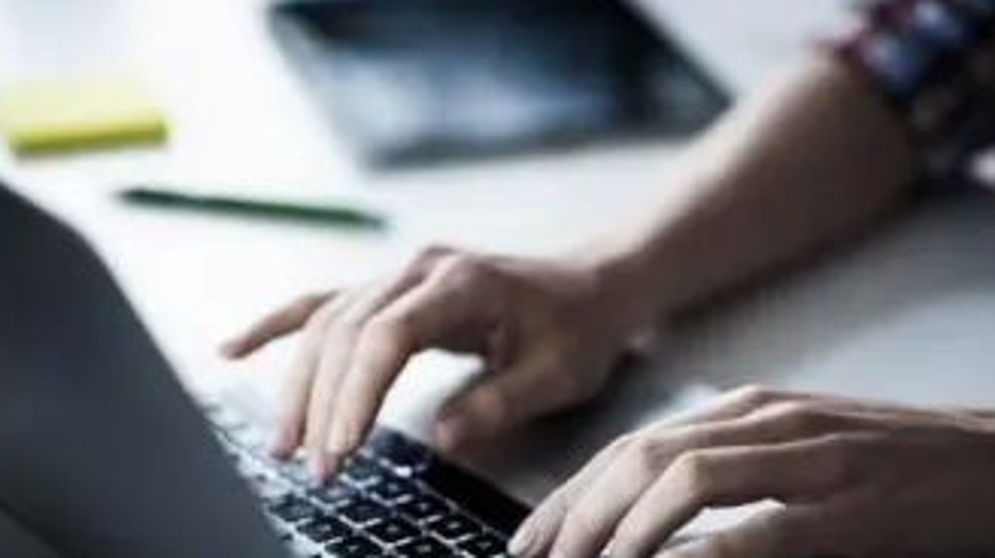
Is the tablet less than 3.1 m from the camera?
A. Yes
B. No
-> A
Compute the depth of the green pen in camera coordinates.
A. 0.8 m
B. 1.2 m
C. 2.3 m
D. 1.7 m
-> D
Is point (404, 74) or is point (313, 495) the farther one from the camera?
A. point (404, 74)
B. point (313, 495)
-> A
